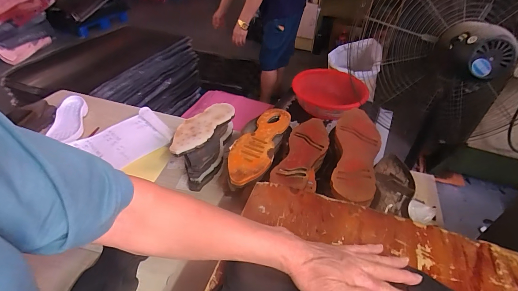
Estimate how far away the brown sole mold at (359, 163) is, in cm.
67.0
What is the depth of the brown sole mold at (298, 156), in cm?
67.8
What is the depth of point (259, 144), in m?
0.686
